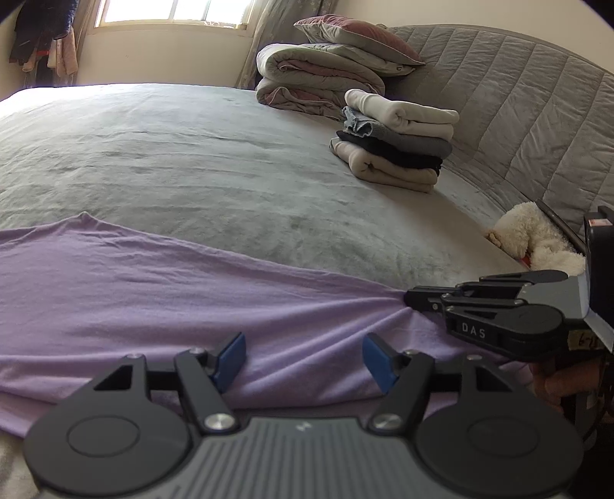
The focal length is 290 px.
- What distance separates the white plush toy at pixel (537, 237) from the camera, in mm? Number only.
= 426
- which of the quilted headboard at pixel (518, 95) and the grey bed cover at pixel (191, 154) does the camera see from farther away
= quilted headboard
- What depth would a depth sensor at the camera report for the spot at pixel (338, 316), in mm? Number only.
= 199
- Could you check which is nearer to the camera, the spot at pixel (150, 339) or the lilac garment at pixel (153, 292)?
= spot at pixel (150, 339)
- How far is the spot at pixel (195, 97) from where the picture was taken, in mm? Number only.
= 842
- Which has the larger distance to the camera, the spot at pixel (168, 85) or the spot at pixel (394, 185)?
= spot at pixel (168, 85)
